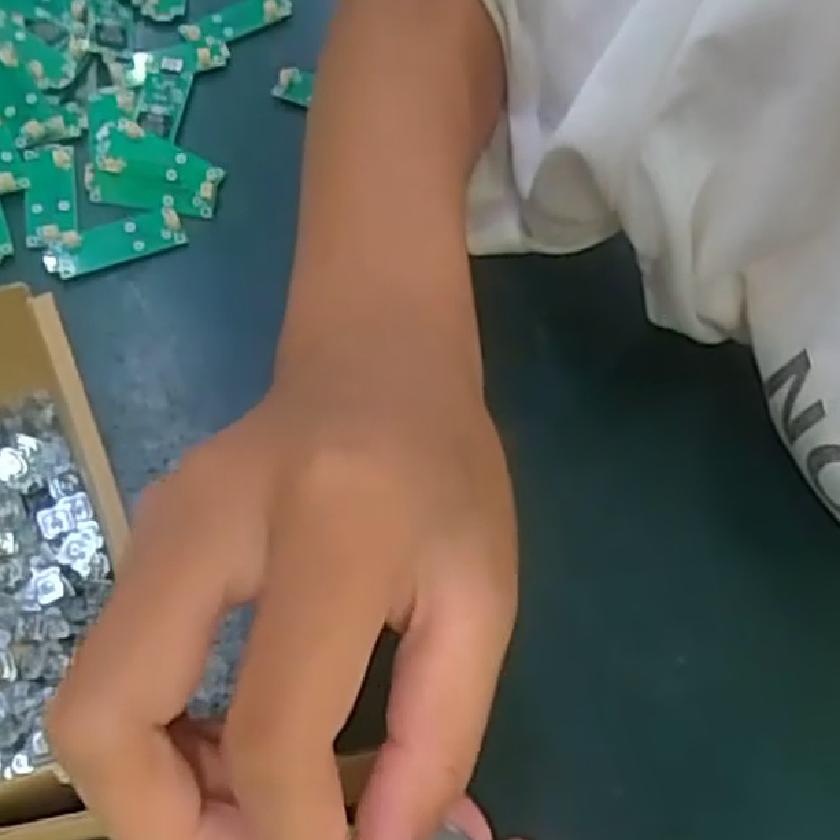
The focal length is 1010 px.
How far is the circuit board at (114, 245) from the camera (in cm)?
38.0
